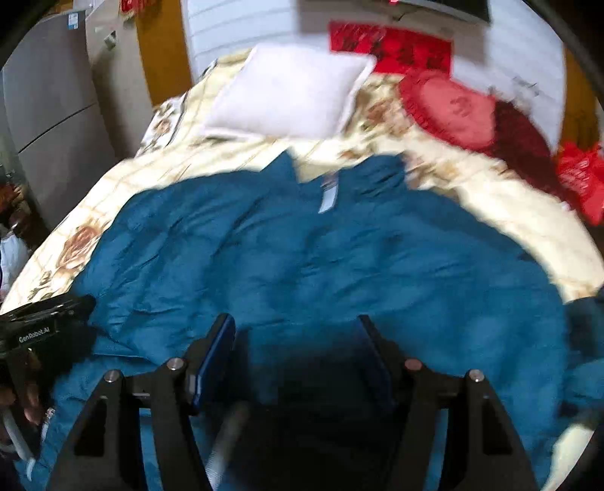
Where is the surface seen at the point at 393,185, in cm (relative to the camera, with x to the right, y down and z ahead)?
(11.3, -8.1, 23.3)

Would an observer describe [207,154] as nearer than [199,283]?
No

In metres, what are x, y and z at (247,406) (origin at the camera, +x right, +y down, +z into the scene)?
(-0.022, 0.075, 0.099)

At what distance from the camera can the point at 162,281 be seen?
16.3cm

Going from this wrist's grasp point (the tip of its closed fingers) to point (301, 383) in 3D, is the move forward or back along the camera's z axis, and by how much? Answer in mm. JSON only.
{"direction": "back", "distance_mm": 21}

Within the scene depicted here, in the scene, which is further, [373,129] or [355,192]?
[373,129]

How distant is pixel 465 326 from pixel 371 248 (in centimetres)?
8.9

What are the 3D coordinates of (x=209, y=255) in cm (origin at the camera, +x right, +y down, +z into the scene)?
(-6.4, -0.2, 17.3)

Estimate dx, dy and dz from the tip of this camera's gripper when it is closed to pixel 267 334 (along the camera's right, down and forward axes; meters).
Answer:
(-0.016, 0.008, 0.001)

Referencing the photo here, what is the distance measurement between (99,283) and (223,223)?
0.489ft

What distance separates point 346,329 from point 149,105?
1.463 m

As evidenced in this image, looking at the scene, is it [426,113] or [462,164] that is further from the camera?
[426,113]

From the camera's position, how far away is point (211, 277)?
0.532ft

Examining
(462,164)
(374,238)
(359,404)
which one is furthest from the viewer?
(462,164)

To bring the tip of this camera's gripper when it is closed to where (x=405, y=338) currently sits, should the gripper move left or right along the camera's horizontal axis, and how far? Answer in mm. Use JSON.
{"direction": "right", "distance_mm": 65}

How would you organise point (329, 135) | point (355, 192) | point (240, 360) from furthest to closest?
point (329, 135) > point (355, 192) > point (240, 360)

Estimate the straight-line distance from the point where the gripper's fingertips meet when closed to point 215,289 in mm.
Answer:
62

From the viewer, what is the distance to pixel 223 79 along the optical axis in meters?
0.570

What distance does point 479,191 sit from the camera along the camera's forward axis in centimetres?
30.6

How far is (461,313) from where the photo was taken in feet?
0.400

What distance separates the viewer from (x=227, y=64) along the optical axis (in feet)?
2.043

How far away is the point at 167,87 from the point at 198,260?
1.214 metres

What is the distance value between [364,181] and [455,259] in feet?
0.437

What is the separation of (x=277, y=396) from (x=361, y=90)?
0.839 m

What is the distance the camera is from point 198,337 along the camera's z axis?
0.134 meters

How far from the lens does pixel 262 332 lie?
0.430 ft

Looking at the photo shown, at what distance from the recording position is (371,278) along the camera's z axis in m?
0.147
